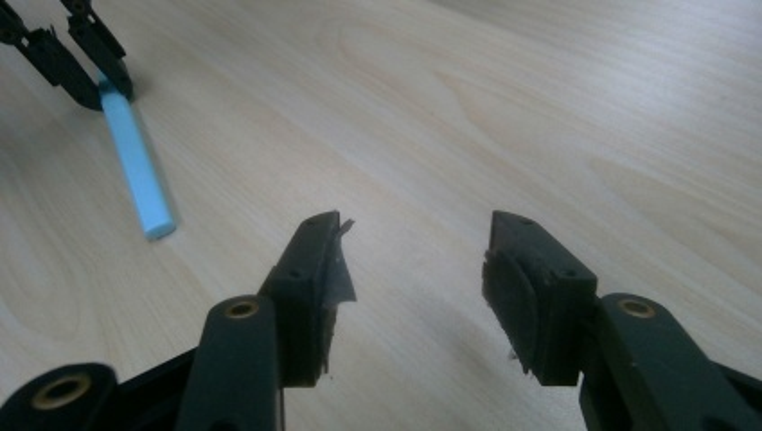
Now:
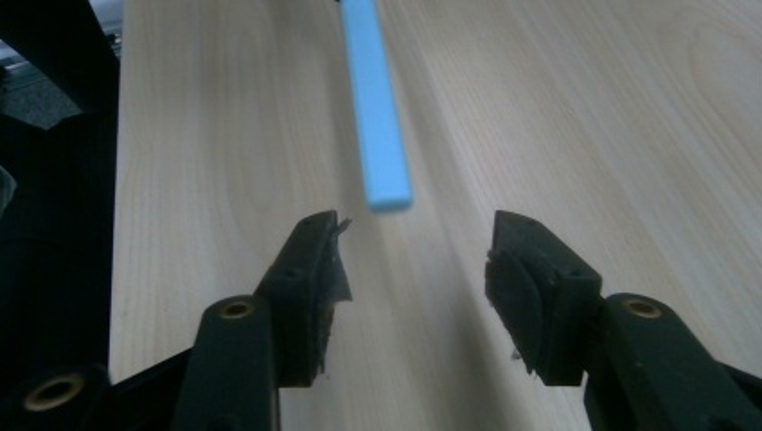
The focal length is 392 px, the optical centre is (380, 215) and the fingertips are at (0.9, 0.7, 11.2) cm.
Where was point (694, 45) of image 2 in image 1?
[341, 40]
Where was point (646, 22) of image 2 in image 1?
[306, 37]
